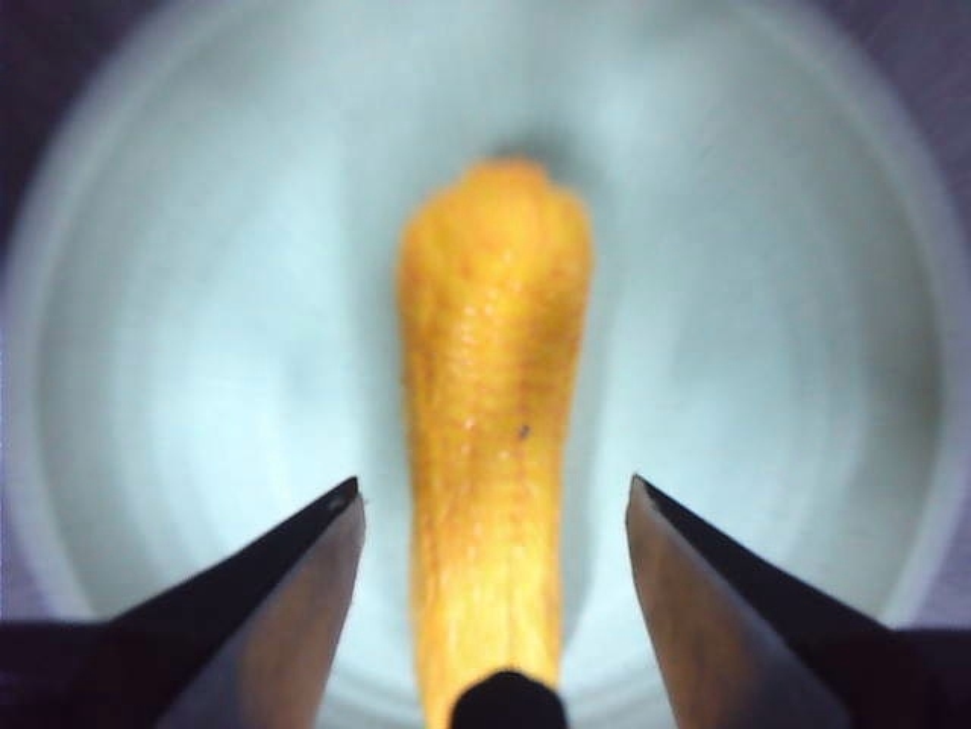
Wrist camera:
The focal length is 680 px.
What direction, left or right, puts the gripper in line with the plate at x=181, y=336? left
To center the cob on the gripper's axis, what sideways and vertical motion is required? left by 1 mm / up by 5 mm
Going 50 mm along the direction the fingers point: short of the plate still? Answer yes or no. no
